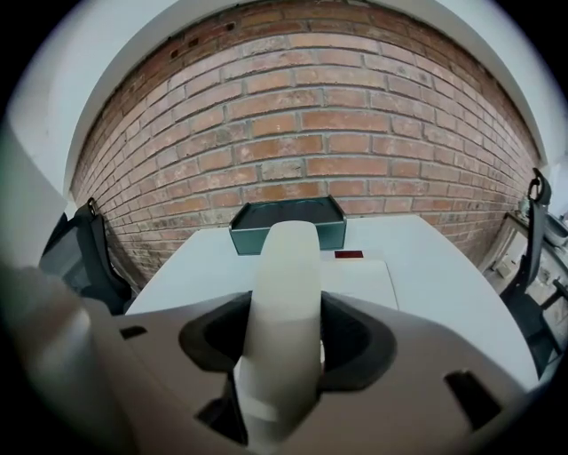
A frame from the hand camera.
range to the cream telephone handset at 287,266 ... 10.5 cm
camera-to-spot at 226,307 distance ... 7.3 cm
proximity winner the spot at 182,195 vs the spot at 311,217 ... the spot at 311,217
